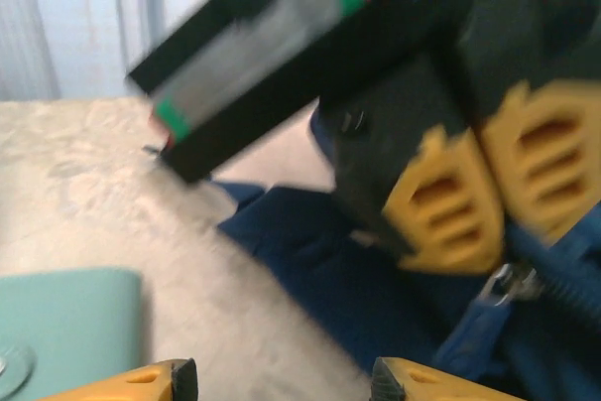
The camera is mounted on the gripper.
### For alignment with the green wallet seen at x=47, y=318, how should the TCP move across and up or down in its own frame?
left 0.097 m / down 0.029 m

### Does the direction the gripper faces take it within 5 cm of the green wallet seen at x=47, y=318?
no

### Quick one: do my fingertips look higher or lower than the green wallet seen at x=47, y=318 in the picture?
lower

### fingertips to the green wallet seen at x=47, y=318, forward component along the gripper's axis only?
about 0.057 m

